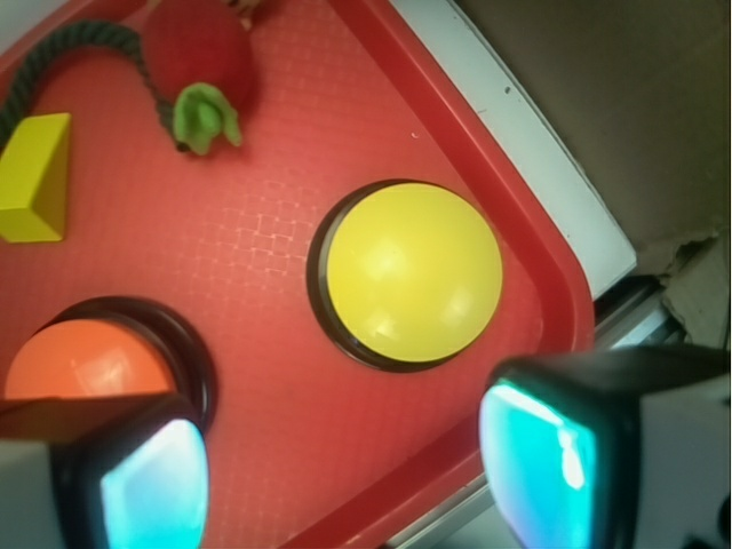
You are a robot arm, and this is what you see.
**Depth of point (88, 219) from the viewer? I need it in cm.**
17.6 centimeters

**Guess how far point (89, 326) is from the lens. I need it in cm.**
13.9 centimeters

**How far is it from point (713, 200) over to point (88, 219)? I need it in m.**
0.284 meters

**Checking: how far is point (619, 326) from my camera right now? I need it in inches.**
7.3 inches

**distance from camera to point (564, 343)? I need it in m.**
0.173 meters

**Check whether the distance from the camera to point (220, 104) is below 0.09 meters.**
no

